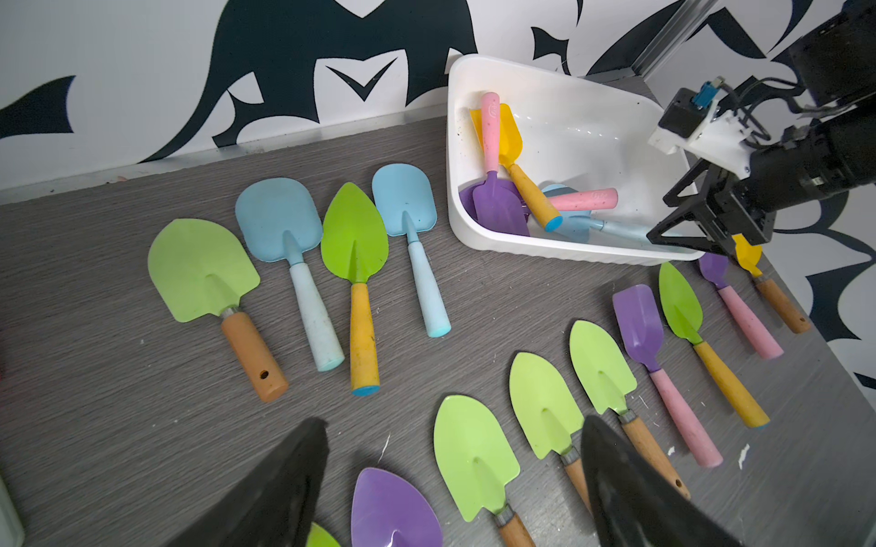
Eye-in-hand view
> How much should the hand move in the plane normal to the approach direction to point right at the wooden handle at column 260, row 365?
Move the gripper 15.7 centimeters left and 10.0 centimeters down.
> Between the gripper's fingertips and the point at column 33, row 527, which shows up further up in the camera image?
The gripper's fingertips are further up in the camera image.
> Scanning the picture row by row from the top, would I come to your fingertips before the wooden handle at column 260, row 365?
No.
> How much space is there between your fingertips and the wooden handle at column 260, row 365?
Distance is 22.7 centimeters.
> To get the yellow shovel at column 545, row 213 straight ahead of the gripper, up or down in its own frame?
For pointing at the yellow shovel at column 545, row 213, the required vertical shift in the gripper's frame is down.
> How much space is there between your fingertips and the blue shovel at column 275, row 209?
Distance is 30.7 centimeters.
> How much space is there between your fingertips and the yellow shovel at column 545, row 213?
Distance is 31.8 centimeters.
